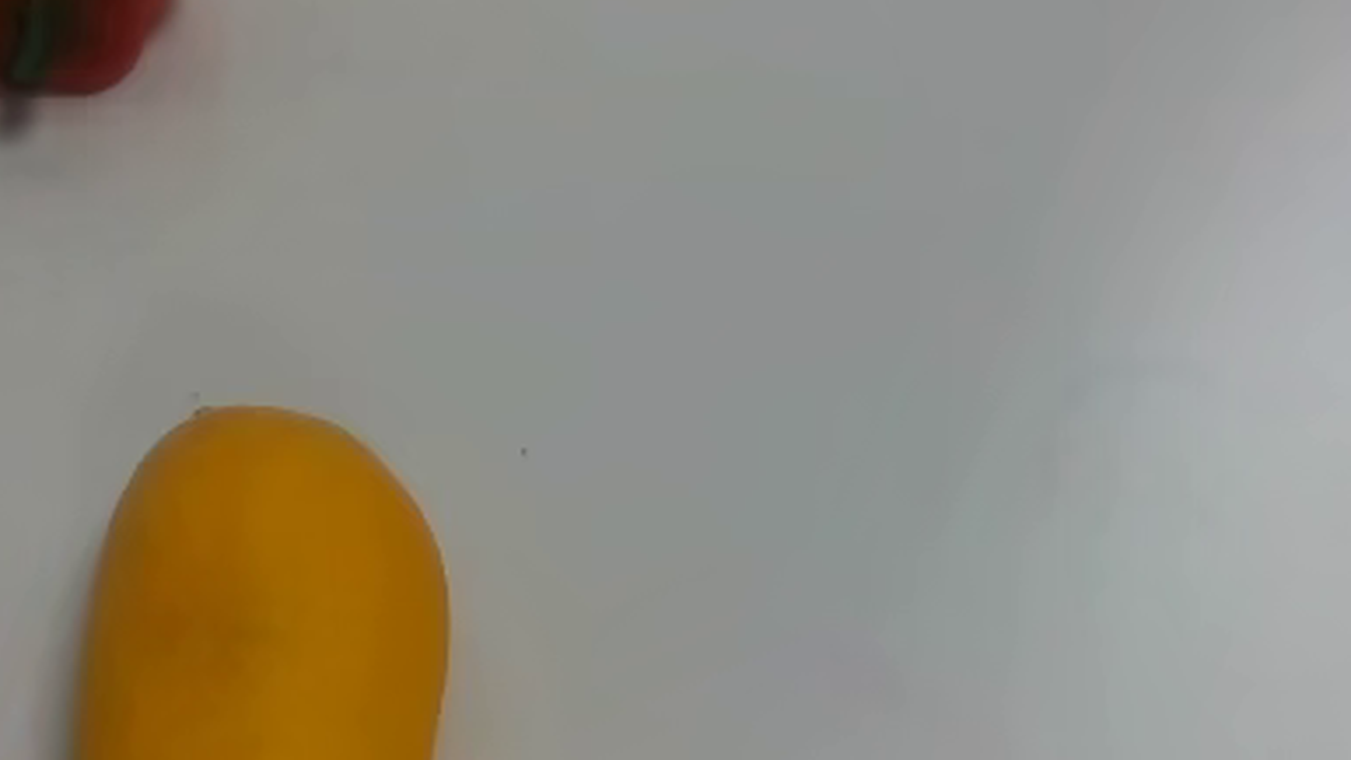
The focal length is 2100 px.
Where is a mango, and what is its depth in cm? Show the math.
Location: (267, 632)
Endpoints: (78, 691), (437, 731)
Apparent span = sqrt((437 - 78)^2 + (731 - 691)^2) = 361 px
Actual span ≈ 6.5 cm
Depth = focal length * actual span / apparent span = 2100 * 6.5 / 361 = 37.8 cm
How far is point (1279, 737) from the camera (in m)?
0.425
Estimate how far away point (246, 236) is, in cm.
50.5
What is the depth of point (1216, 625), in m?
0.442
